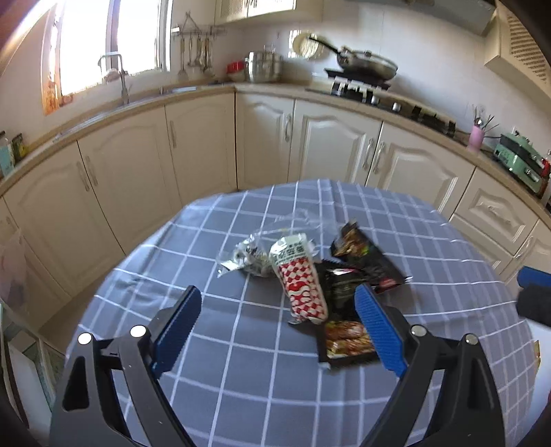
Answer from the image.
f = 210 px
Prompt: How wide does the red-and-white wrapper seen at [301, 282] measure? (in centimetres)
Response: Maybe 2.9cm.

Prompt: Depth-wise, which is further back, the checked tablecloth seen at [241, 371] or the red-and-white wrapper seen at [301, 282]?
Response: The red-and-white wrapper is the more distant one.

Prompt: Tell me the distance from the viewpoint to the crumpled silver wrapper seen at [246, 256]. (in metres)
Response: Estimated at 0.176m.

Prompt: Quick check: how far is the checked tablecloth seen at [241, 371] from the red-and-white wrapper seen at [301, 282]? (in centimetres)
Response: The distance is about 8.3cm.

